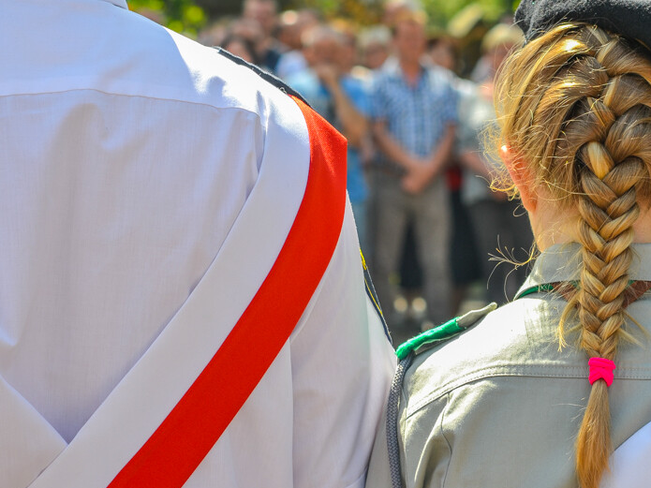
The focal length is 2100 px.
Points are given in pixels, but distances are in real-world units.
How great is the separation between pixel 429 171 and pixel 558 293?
10.7 meters

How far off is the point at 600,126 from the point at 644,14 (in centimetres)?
19

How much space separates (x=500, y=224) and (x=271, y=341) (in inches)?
440

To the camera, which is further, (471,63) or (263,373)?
(471,63)

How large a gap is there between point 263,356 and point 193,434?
15 cm

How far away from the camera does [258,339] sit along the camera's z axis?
2.84m

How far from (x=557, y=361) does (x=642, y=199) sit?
28 cm

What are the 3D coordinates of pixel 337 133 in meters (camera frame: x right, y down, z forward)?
(0.02, -0.17, 3.14)

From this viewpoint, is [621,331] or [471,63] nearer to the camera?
[621,331]

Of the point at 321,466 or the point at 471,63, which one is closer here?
the point at 321,466

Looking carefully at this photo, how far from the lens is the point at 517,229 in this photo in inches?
544

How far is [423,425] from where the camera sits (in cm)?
304

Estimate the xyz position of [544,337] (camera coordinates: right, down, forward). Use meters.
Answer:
(0.31, 0.13, 2.99)

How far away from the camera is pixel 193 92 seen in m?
2.79

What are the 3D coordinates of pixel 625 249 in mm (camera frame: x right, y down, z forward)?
(423, 8, 2962)

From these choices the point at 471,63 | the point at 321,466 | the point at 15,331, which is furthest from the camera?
the point at 471,63

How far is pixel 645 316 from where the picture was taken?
2978mm

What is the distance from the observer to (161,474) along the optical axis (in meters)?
2.77

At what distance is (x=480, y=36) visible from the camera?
27465 mm

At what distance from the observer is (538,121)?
307 centimetres

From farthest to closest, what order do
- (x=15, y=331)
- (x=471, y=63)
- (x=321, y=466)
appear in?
(x=471, y=63) → (x=321, y=466) → (x=15, y=331)

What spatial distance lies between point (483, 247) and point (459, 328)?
10730 mm

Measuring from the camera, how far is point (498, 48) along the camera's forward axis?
554 inches
